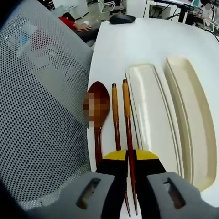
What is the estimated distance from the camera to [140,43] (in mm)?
189

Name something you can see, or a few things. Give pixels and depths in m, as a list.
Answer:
- wooden spoon (97, 109): 0.139 m

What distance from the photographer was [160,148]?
0.371 ft

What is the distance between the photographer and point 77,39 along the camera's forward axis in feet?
0.57

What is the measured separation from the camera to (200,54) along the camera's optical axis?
0.14m

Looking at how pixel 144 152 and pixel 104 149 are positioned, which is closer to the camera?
pixel 144 152

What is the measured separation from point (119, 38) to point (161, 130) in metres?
0.25

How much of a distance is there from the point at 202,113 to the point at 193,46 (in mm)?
223

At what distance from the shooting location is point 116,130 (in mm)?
134

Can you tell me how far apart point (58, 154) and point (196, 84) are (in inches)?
9.84

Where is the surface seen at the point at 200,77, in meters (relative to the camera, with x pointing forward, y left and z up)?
(0.127, -0.186, 0.069)

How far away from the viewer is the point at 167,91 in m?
0.14

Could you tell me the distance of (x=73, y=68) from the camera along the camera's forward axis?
0.549ft

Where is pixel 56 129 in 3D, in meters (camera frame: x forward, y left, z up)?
(0.125, 0.080, -0.028)

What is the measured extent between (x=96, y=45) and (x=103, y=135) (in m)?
0.23

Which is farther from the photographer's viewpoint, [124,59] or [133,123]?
[124,59]

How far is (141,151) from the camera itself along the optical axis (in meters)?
0.10

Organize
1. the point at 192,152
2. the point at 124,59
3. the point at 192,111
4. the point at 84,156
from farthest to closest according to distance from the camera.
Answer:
the point at 124,59 > the point at 84,156 > the point at 192,111 > the point at 192,152
